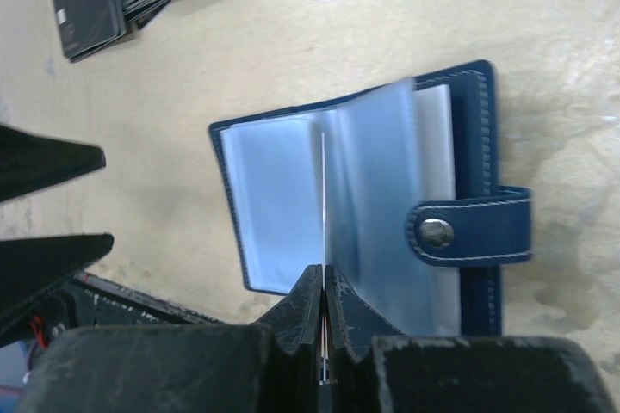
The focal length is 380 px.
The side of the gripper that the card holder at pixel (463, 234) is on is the right.
